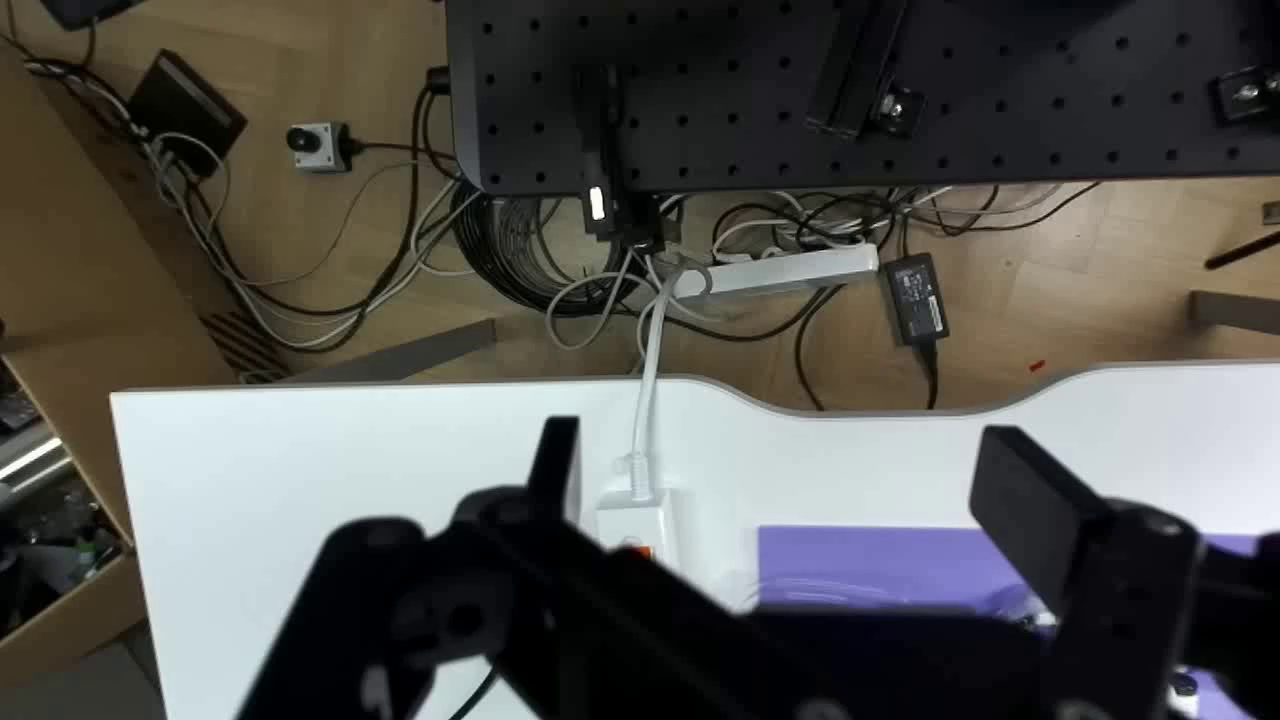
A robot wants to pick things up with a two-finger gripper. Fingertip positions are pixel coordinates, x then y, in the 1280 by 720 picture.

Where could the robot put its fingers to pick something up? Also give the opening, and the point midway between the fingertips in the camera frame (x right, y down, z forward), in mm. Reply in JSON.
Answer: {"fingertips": [[583, 497], [689, 486]], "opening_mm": 78, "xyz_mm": [-6, 92, 523]}

